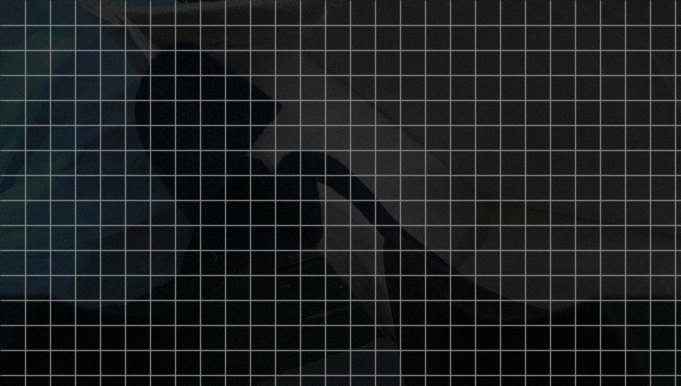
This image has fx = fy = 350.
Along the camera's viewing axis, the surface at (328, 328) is 401 mm out.
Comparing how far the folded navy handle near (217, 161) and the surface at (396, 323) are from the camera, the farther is the surface at (396, 323).
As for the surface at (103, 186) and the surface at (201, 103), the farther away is the surface at (103, 186).
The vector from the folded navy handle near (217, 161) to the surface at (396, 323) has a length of 81 mm.
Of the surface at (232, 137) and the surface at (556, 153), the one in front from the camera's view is the surface at (232, 137).
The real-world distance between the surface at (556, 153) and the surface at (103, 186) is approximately 289 mm.
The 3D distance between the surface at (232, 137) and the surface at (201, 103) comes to 13 mm.
